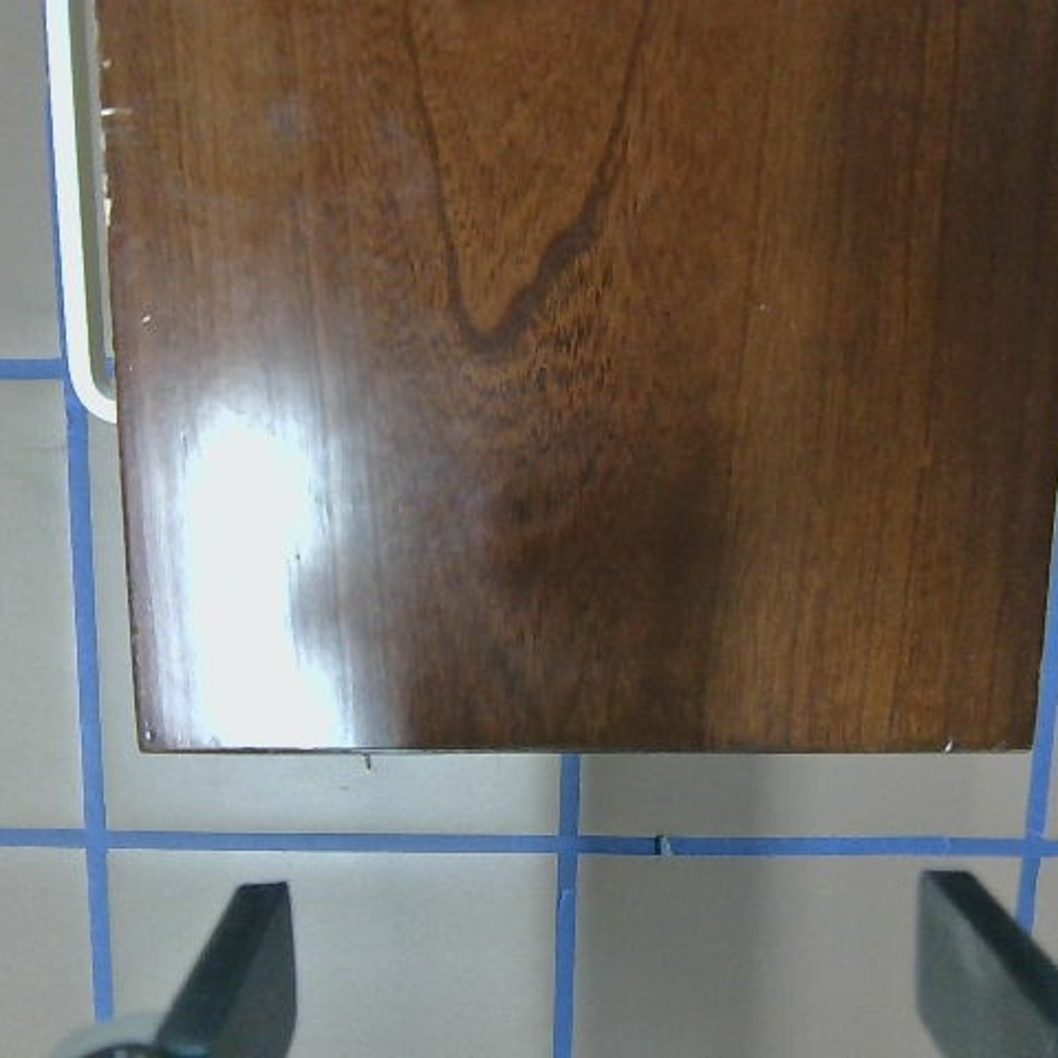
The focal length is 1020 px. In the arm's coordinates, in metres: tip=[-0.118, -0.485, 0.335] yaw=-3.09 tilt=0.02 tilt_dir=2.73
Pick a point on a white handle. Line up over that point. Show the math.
White handle: at (67, 56)
Going straight down, the gripper lands at: (556, 678)
Gap right in the picture ≈ -0.146 m
Gap up in the picture ≈ 0.188 m
Picture right, in the arm's axes = (cos(yaw), sin(yaw)) = (cos(-3.09), sin(-3.09)) = (-0.999, -0.052)
Picture up, in the arm's axes = (-sin(yaw), cos(yaw)) = (0.052, -0.999)
Move = gap right × picture right + gap up × picture up = -0.146 × (-0.999, -0.052) + 0.188 × (0.052, -0.999) = (0.156, -0.180) m
New position = tip + move = (-0.118, -0.485) + (0.156, -0.180) = (0.038, -0.665) m
Length of the move = √(0.156² + (-0.180)²) = 0.238 m
Lined up before moving (within 0.02 m)? 0.238 ≥ 0.02, so no
